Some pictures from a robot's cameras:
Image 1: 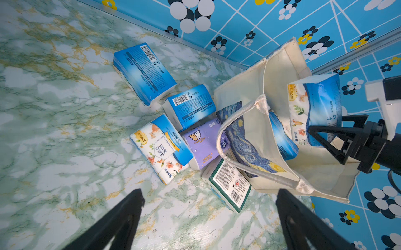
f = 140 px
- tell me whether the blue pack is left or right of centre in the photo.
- Left.
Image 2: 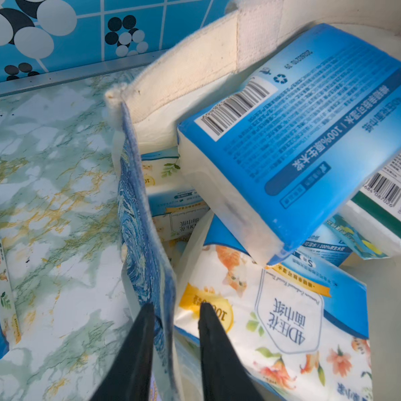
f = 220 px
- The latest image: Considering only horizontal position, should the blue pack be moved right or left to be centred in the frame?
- Left.
